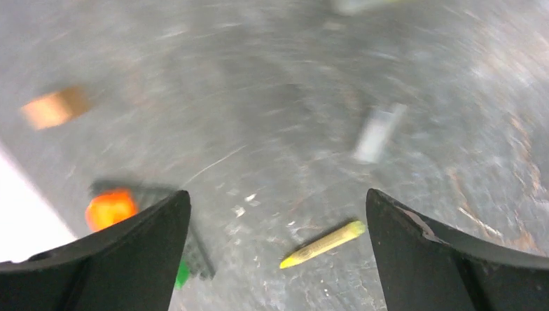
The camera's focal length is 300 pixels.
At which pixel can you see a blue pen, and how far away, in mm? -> The camera can't see the blue pen from here.
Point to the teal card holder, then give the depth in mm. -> No teal card holder in view, so I can't say.
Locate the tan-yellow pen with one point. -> <323, 244>
